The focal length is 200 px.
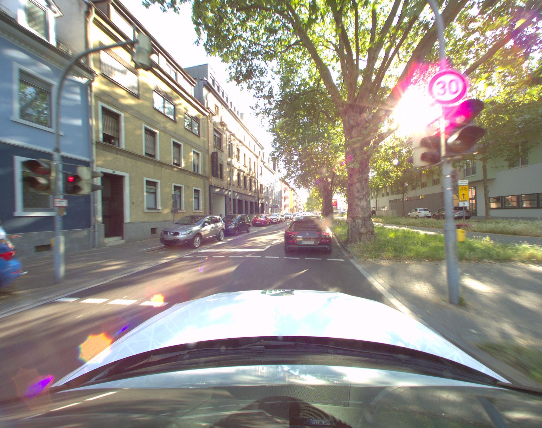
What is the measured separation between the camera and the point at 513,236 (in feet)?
29.0

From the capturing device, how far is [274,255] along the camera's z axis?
749 cm

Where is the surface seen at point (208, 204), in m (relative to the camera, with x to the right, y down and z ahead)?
(-6.44, -0.80, 19.80)

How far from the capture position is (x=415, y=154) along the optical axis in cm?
395

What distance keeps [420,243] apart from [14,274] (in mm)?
11350

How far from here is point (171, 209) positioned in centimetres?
1433

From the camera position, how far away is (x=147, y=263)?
23.0ft

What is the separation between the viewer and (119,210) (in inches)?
447

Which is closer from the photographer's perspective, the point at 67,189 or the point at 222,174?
the point at 67,189

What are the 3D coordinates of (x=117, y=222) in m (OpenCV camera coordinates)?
(-8.81, 0.52, 11.36)

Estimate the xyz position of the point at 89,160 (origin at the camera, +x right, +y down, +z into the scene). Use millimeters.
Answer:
(-8683, -2425, 9505)

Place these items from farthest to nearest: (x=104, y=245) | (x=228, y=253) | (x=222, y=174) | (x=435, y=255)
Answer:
(x=222, y=174), (x=104, y=245), (x=228, y=253), (x=435, y=255)

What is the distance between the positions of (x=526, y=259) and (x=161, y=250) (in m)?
12.5

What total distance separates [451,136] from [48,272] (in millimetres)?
10118

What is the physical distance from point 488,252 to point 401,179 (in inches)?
1163

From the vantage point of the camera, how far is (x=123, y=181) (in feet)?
36.9

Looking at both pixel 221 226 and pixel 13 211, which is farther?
pixel 221 226

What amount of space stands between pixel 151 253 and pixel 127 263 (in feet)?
5.11

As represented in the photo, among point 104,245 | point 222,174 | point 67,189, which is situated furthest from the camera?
point 222,174

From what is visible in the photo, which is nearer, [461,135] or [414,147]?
[461,135]

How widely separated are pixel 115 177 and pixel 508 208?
35.2 meters

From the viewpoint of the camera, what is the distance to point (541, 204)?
18.3 metres

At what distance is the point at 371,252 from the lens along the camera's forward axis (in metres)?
7.03
